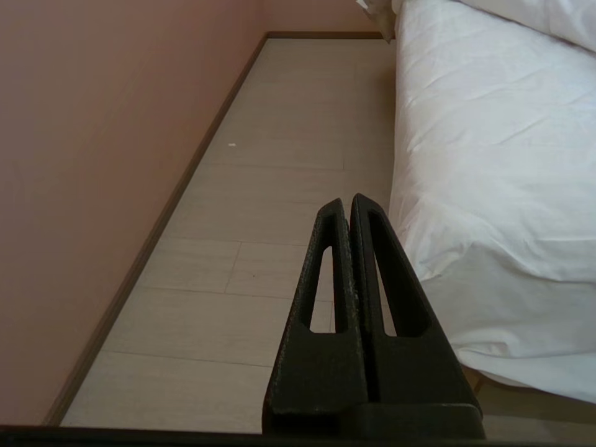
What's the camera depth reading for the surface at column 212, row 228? Depth: 1.32 metres.
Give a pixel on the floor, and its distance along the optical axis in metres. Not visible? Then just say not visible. column 287, row 136, 1.73 metres
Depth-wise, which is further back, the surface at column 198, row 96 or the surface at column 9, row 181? I think the surface at column 198, row 96.
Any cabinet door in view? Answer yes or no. no
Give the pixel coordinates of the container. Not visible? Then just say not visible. not visible
